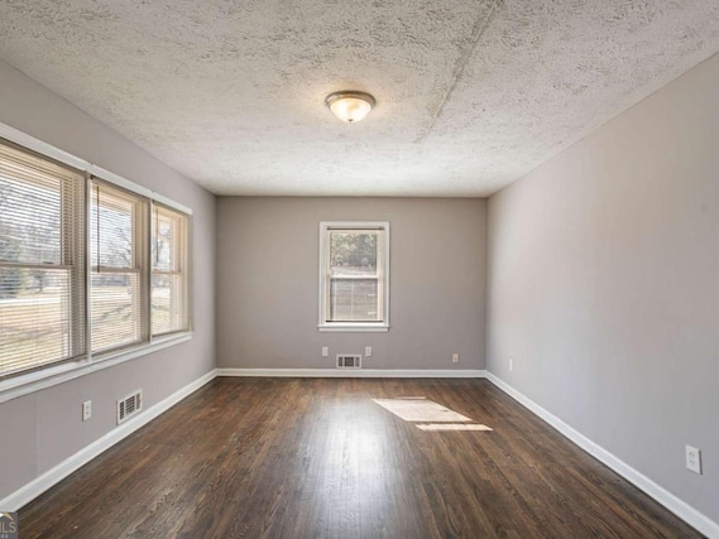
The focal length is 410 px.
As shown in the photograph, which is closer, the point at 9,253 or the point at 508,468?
the point at 9,253

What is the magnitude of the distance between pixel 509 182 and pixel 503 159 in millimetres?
965

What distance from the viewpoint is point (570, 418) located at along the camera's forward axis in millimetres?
3521

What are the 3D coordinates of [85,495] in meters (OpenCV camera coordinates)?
(-1.65, 1.36, 2.39)

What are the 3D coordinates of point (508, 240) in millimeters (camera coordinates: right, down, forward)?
(1775, -347, 4986)

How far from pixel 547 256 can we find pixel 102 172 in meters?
3.89

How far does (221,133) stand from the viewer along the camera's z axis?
10.6 feet

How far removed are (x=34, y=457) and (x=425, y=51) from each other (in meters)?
3.19

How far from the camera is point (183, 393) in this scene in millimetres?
4446

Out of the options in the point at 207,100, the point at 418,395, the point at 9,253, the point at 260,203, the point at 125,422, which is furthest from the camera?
the point at 260,203

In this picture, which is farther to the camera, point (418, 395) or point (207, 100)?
point (418, 395)

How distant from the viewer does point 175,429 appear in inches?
138

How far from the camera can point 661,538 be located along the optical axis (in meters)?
2.16

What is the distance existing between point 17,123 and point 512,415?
4.50 metres

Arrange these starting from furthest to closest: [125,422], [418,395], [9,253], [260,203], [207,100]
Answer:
[260,203]
[418,395]
[125,422]
[207,100]
[9,253]

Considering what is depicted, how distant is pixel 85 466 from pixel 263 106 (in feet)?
9.05

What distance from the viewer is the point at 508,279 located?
4974 millimetres

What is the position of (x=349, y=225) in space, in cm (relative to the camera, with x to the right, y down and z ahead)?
(-15, -61, 566)

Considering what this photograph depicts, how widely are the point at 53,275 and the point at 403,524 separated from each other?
8.52ft

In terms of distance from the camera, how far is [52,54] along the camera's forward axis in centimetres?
209

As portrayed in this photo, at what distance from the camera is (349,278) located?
225 inches

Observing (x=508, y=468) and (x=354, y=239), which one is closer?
(x=508, y=468)

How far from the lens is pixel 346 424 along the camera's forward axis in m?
3.71
